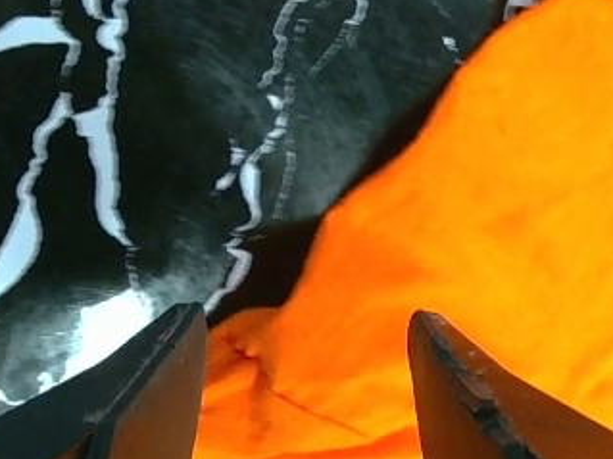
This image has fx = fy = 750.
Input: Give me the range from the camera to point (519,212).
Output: Approx. 0.198 metres.
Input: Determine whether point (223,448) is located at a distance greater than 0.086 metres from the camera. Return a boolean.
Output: True
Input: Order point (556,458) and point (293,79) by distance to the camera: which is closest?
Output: Point (556,458).
